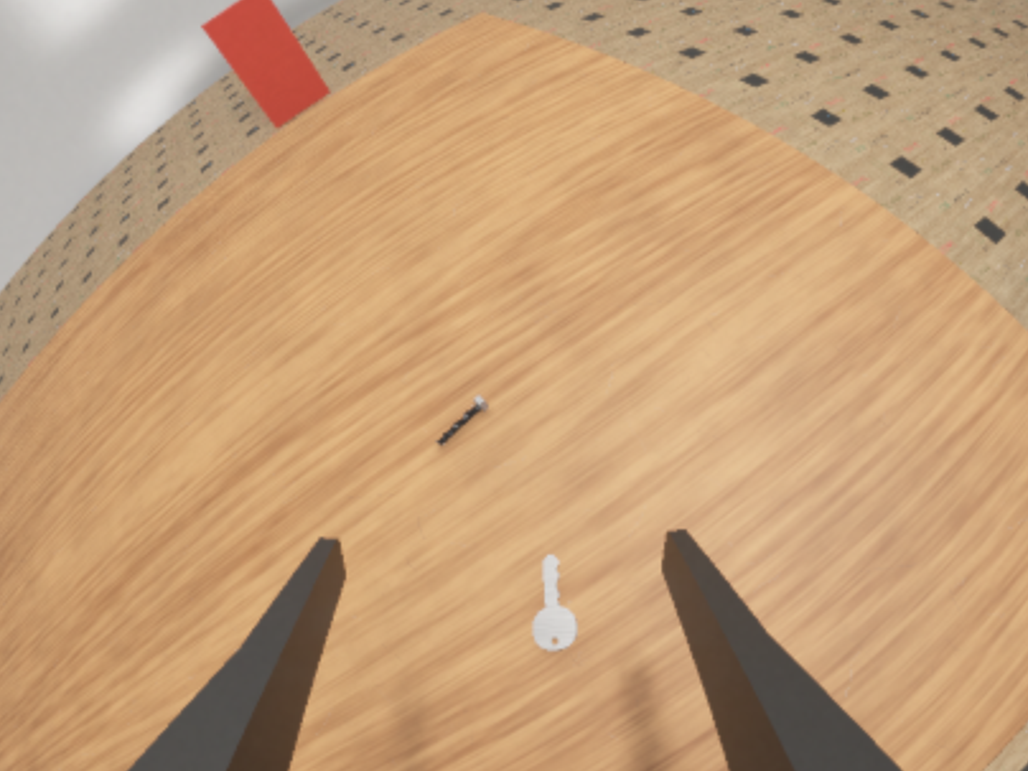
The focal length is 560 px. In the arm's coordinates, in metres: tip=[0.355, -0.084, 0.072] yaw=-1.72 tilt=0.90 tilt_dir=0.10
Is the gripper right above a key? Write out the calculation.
Key: pixel (553, 611)
Where the gripper would land if lowered straight down: (574, 611)
Offset right in the picture ≈ -0.010 m
Offset up in the picture ≈ 0.000 m
Picture right, in the arm's axes = (cos(yaw), sin(yaw)) = (cos(-1.72), sin(-1.72)) = (-0.149, -0.989)
Picture up, in the arm's axes = (-sin(yaw), cos(yaw)) = (0.989, -0.149)
Move = offset right · picture right + offset up · picture up = -0.010 · (-0.149, -0.989) + 0.000 · (0.989, -0.149) = (0.001, 0.010) m
Goal = tip + move = (0.355, -0.084) + (0.001, 0.010) = (0.356, -0.074) m
Distance to move = √(0.001² + 0.010²) = 0.010 m
Lined up (within 0.02 m)? 0.010 < 0.02, so yes
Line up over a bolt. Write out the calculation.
Bolt: pixel (464, 421)
Where the gripper would land if lowered straight down: (574, 611)
Offset right in the picture ≈ -0.057 m
Offset up in the picture ≈ 0.116 m
Picture right, in the arm's axes = (cos(yaw), sin(yaw)) = (cos(-1.72), sin(-1.72)) = (-0.149, -0.989)
Picture up, in the arm's axes = (-sin(yaw), cos(yaw)) = (0.989, -0.149)
Move = offset right · picture right + offset up · picture up = -0.057 · (-0.149, -0.989) + 0.116 · (0.989, -0.149) = (0.123, 0.039) m
Goal = tip + move = (0.355, -0.084) + (0.123, 0.039) = (0.478, -0.045) m
Distance to move = √(0.123² + 0.039²) = 0.129 m
Lined up before moving (within 0.02 m)? 0.129 ≥ 0.02, so no
